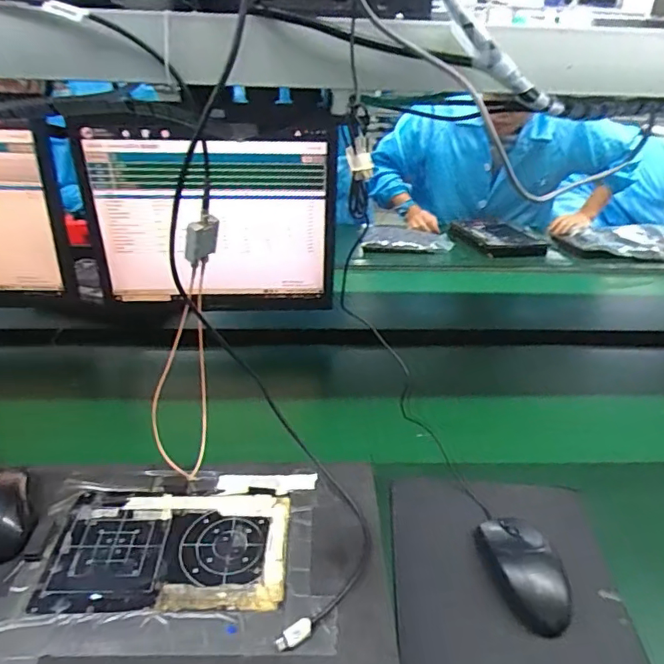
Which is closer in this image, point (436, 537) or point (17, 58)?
point (17, 58)

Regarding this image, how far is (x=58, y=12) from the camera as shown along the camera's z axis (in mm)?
371

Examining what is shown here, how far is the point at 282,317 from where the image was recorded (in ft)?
2.85

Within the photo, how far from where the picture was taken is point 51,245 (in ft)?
2.50

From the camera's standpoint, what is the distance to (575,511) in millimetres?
556

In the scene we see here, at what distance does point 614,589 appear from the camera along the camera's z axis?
0.49m

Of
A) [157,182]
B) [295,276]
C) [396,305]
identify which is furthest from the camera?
[396,305]

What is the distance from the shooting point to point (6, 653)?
1.307 ft

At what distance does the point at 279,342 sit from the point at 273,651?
0.51 meters

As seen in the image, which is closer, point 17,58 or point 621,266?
point 17,58

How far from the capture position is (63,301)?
81.2 cm

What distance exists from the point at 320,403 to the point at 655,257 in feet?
3.15

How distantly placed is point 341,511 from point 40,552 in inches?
10.75

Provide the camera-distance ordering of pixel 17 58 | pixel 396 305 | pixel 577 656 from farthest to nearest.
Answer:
pixel 396 305, pixel 577 656, pixel 17 58

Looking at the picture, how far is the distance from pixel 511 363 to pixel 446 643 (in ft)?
1.79

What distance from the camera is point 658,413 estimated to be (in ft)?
2.40

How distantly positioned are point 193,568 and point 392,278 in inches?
30.73

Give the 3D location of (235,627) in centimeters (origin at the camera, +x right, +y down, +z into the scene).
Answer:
(-7.7, 23.5, 42.5)

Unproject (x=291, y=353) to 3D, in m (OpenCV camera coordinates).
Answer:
(-0.067, 0.034, 0.865)

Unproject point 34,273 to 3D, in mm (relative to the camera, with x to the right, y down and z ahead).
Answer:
(-435, -86, 780)

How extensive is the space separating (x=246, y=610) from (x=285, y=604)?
0.104 feet

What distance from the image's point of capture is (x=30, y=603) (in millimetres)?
431

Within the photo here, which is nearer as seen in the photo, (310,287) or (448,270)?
(310,287)
